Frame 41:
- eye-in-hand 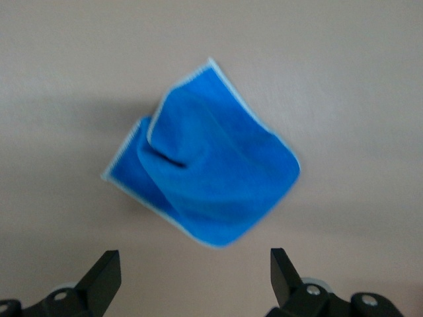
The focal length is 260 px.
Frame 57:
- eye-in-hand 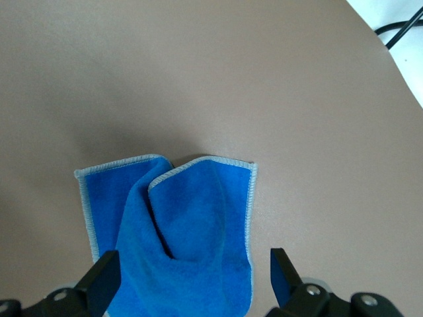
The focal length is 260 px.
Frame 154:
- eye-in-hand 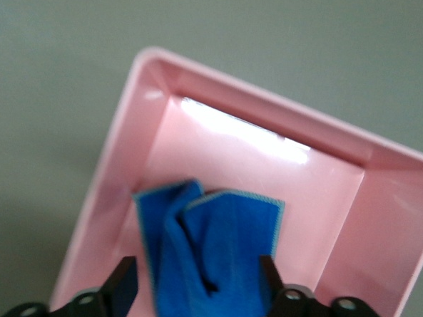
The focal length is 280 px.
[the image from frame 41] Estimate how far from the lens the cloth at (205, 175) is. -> Close to 0.244 metres.
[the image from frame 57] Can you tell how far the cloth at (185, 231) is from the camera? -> Roughly 0.207 metres from the viewpoint.
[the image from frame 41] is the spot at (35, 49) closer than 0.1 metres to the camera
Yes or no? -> No
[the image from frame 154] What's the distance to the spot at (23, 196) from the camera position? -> It's 0.293 metres away.
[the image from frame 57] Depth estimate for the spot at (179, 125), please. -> 0.235 metres, roughly.
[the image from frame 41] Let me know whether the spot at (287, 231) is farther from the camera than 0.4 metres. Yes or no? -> No
